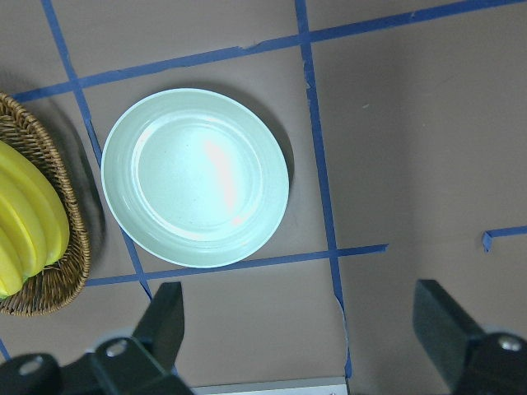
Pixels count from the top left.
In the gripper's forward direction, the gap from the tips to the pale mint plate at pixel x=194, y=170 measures 261 mm.
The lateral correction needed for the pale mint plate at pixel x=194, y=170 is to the left.
